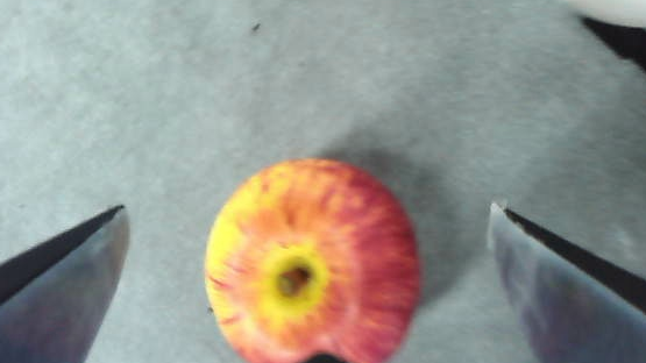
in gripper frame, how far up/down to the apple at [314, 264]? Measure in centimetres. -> down by 2.4 cm
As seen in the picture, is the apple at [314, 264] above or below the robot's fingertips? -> below
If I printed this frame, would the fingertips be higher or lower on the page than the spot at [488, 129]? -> lower
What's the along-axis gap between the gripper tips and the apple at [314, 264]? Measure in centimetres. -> about 1.3 cm
